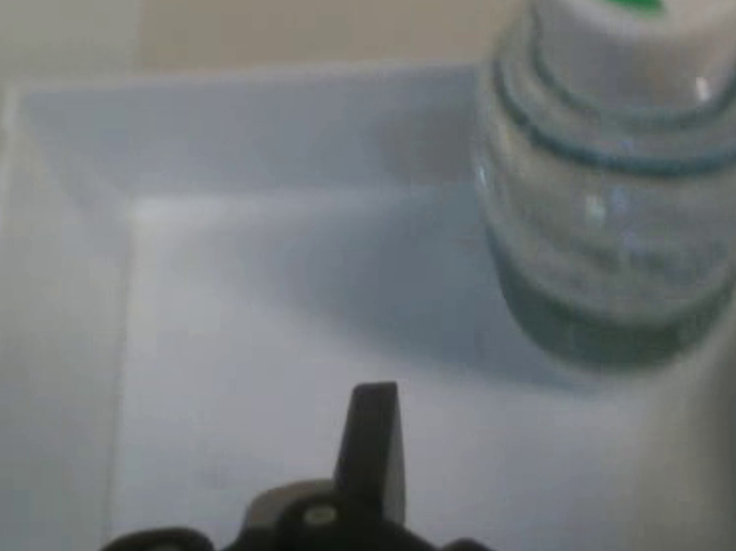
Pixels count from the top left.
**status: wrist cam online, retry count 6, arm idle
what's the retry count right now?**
The retry count is 6.

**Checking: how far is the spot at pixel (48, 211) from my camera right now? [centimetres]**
30.7

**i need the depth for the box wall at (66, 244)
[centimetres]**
31.8

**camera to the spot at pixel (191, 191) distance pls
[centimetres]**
34.4

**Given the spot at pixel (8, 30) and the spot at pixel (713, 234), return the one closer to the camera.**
spot at pixel (713, 234)

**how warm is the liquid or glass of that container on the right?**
Can't tell its temperature from a photo.

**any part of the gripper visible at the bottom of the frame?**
Yes, a dark finger is visible.

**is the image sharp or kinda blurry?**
It's fairly blurry, with soft edges and little fine detail.

